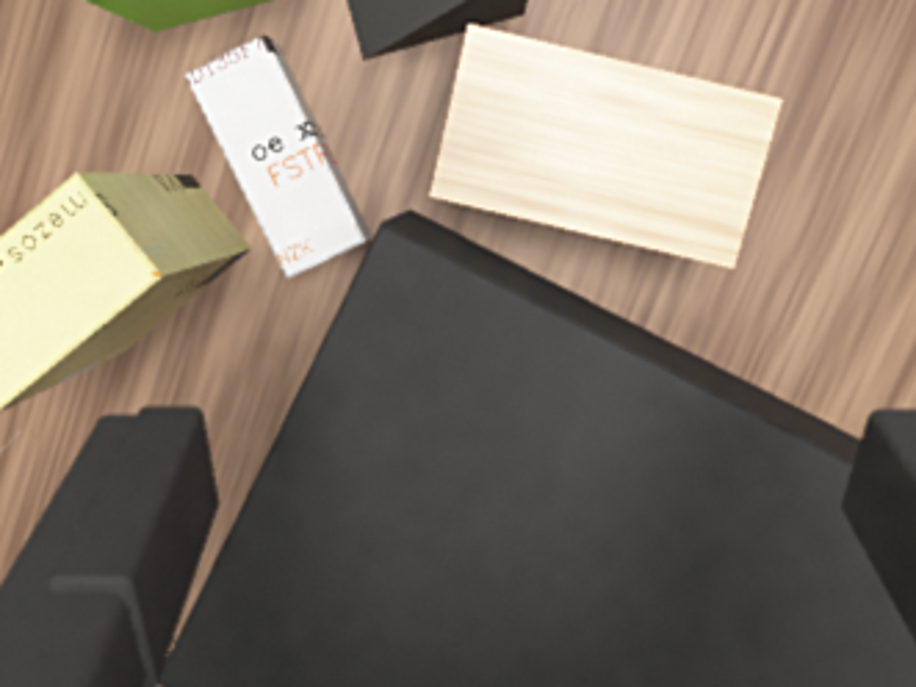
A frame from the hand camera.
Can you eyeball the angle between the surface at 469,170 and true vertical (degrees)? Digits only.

90

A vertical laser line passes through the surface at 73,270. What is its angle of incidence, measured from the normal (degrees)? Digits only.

0

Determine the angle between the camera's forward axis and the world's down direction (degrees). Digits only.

11

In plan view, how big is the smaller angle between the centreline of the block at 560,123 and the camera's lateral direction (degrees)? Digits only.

13

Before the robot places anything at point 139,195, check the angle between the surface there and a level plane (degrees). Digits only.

90

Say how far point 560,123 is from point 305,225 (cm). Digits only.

7

